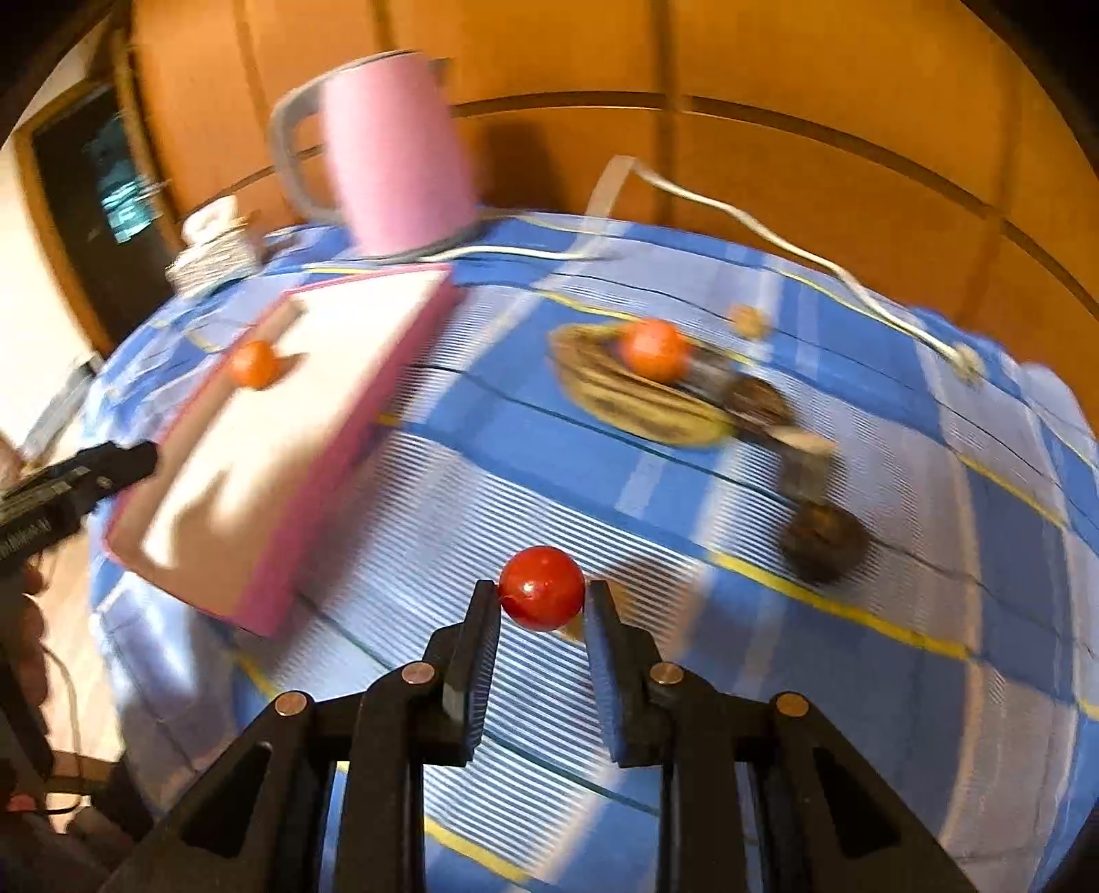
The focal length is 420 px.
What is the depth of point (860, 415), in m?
0.216
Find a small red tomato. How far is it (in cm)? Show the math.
Location: (540, 587)
Endpoints: (511, 558), (571, 618)
Apparent span = sqrt((571 - 511)^2 + (618 - 558)^2) = 85 px
True span: about 2.4 cm
Depth = focal length * true span / apparent span = 420 * 2.4 / 85 = 11.9 cm
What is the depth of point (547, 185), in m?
0.437
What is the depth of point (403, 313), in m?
0.314
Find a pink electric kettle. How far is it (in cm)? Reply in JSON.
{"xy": [398, 169], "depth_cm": 30.6}
